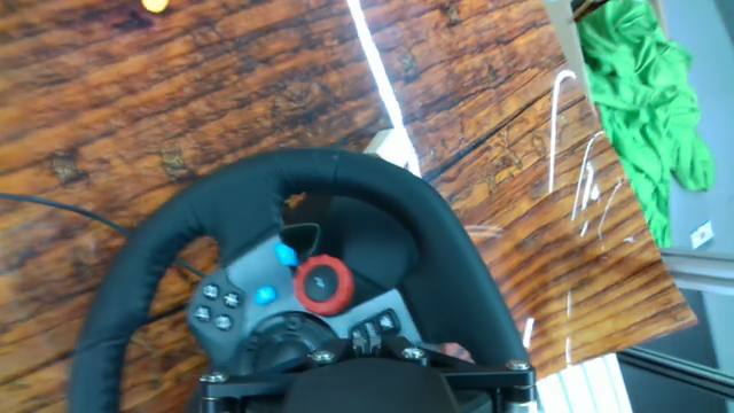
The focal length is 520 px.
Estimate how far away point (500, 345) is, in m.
0.27
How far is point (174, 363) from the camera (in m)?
0.43
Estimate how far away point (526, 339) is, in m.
0.61
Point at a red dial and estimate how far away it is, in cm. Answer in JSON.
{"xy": [327, 303], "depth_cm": 30.6}
